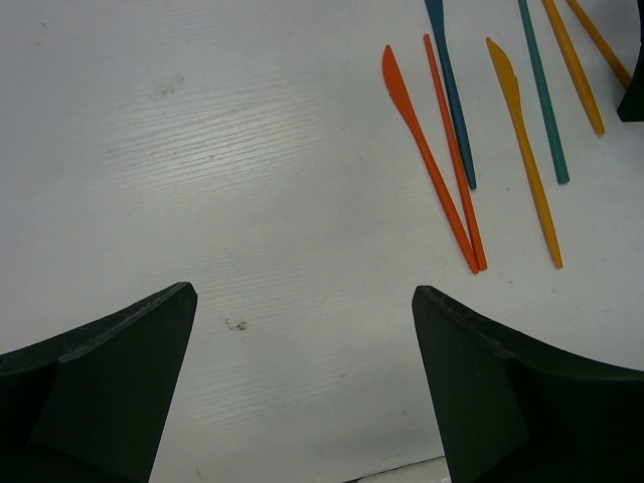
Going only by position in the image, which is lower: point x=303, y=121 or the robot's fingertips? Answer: the robot's fingertips
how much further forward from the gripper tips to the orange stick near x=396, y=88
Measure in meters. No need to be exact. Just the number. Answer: 0.20
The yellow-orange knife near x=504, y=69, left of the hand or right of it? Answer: right
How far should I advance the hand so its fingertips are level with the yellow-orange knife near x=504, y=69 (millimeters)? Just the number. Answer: 218
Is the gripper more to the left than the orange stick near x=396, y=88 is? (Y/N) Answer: Y
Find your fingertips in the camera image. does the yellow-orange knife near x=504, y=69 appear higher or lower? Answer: higher
